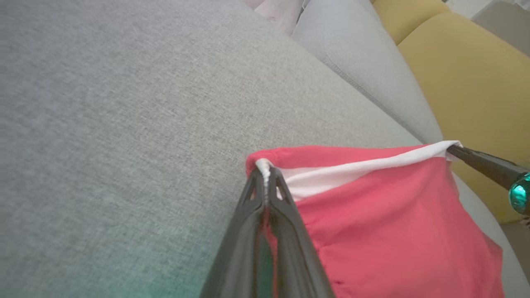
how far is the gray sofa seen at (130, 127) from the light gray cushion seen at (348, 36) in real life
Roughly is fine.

67 centimeters.

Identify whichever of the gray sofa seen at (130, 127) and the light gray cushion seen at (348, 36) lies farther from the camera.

The light gray cushion.

